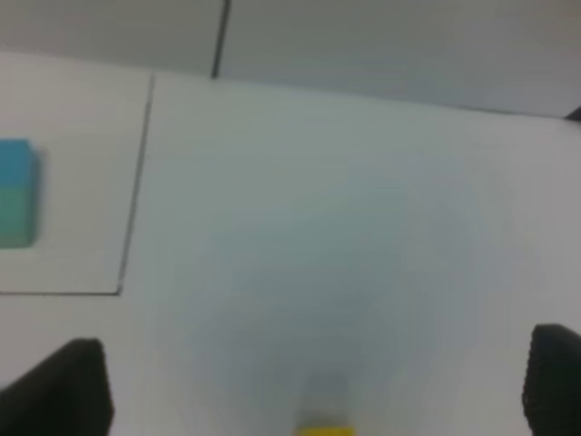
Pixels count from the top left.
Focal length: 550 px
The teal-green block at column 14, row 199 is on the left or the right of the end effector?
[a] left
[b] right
a
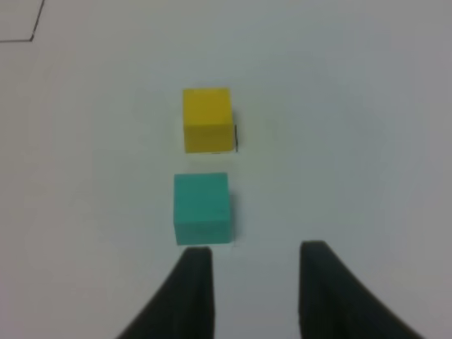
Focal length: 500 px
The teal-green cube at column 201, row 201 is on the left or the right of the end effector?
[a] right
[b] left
b
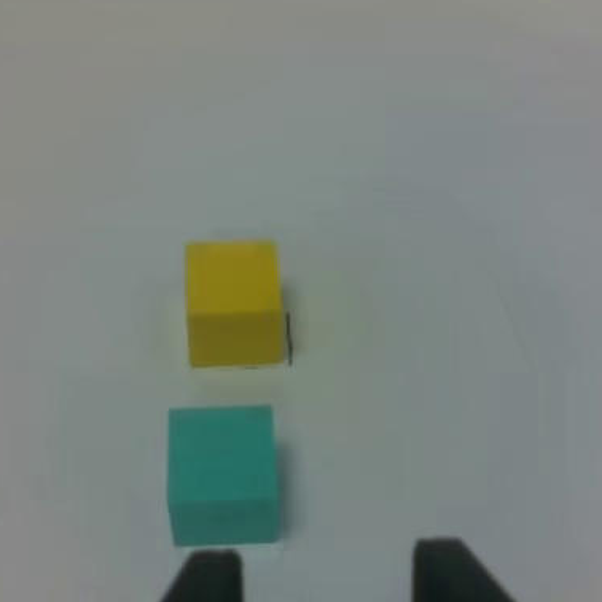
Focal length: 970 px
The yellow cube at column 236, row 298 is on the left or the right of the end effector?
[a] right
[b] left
b
